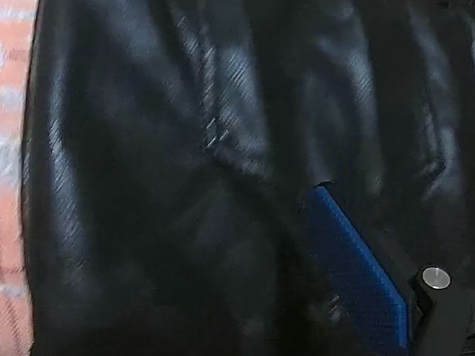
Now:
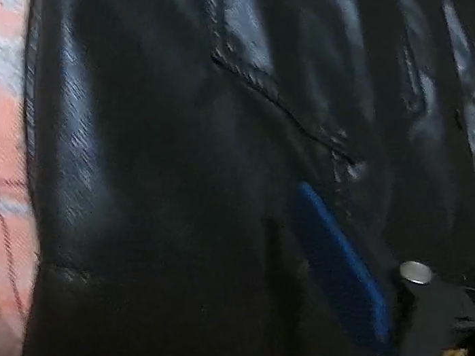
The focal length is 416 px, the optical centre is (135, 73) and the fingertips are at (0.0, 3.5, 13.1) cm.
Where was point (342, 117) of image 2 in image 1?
[345, 194]
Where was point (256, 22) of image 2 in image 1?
[253, 103]
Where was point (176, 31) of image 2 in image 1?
[166, 125]
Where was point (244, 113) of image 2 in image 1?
[235, 205]
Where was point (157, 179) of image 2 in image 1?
[142, 275]
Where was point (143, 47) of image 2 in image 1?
[131, 145]
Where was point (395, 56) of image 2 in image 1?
[411, 112]
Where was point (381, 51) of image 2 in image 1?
[394, 108]
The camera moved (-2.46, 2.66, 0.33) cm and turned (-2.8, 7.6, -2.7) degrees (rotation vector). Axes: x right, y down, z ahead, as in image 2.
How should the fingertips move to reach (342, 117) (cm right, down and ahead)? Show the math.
In image 1: (345, 194)
Lens distortion: significant, but it mostly cancels in the depth
With the camera's turn undone = (345, 194) rotated by (2.8, -7.6, 2.7) degrees = (273, 174)
Shift in x = 273 − 342 = -69 px
Pixels from centre = 273 − 135 = 138 px
Depth = (focal length × move right − pixels from centre × move ahead) / shift = (416 × (-2.46) − 138 × 0.33) / (-69) = (-1023.36 − 45.54) / (-69) = -1068.9 / (-69) = 15.5 cm
Right of the camera ≈ 8.5 cm
Down from the camera ≈ 1.8 cm
From the fingertips = (right, down, depth) − fingertips = (8.5, 1.8, 15.5) − (0.0, 3.5, 13.1) = (8.5, -1.7, 2.4) cm
Between the fingers? no
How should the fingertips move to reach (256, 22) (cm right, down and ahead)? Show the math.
In image 1: (253, 103)
Lens distortion: small
With the camera's turn undone = (253, 103) rotated by (2.8, -7.6, 2.7) degrees = (194, 86)
Shift in y = 86 − 22 = 64 px
Pixels from centre = 86 − 73 = 13 px
Depth = (focal length × move down − pixels from centre × move ahead) / shift = (416 × 2.66 − 13 × 0.33) / 64 = (1106.56 − 4.29) / 64 = 1102.27 / 64 = 17.2 cm
Right of the camera ≈ 5.2 cm
Down from the camera ≈ -2.2 cm
From the fingertips = (right, down, depth) − fingertips = (5.2, -2.2, 17.2) − (0.0, 3.5, 13.1) = (5.2, -5.7, 4.1) cm
Between the fingers? no
